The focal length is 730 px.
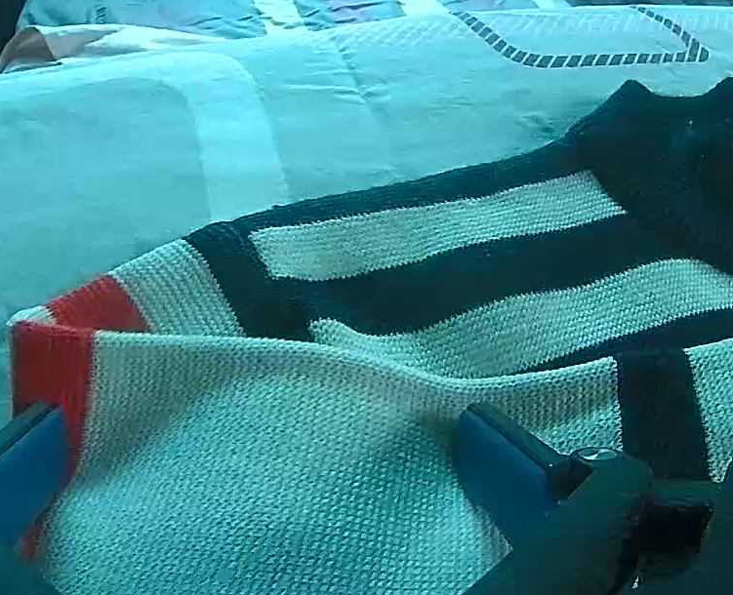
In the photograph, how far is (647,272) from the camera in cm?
18.9

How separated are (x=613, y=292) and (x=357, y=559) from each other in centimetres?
10.0

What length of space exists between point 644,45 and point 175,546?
0.273 meters

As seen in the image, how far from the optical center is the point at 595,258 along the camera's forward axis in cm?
19.1

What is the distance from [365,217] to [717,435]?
4.24 inches

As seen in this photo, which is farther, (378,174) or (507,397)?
(378,174)

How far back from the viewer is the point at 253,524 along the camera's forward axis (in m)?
0.126

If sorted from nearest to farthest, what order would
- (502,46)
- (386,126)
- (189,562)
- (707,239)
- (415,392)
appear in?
(189,562)
(415,392)
(707,239)
(386,126)
(502,46)

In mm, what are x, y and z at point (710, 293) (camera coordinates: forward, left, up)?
(185, -95, 0)

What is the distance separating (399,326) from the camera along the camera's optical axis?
171 millimetres

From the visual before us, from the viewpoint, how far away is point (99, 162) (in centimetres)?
21.9

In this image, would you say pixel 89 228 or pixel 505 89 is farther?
pixel 505 89

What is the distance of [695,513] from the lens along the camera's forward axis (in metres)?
0.091

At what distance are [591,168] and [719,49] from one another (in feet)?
0.469

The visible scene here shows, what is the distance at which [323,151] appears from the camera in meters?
0.226

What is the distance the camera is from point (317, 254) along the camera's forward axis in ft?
0.603

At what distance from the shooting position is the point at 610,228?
0.199m

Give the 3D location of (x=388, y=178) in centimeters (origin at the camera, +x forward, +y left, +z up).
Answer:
(21.7, -0.7, 3.6)

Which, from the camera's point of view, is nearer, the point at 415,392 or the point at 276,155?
the point at 415,392

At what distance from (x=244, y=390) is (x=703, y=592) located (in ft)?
0.304

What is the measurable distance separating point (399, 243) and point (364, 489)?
7.6cm

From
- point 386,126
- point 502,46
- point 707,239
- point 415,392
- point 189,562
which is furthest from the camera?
point 502,46

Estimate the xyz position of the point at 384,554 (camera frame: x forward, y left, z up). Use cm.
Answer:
(12.7, -0.4, -4.7)
